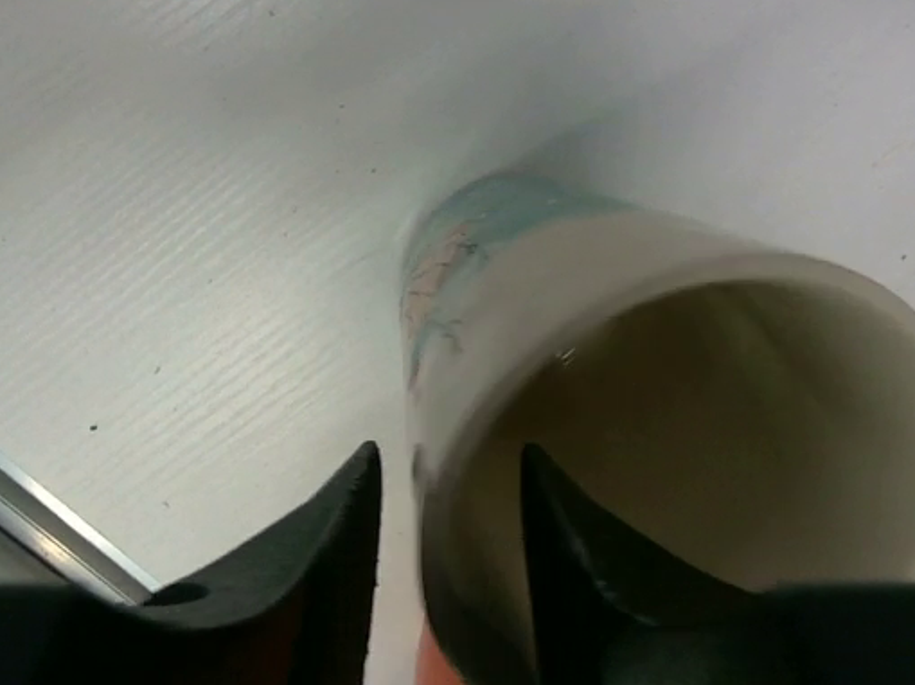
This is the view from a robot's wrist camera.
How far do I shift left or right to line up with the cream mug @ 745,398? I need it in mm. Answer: right: 65 mm
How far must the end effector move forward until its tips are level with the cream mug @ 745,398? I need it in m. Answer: about 0.012 m
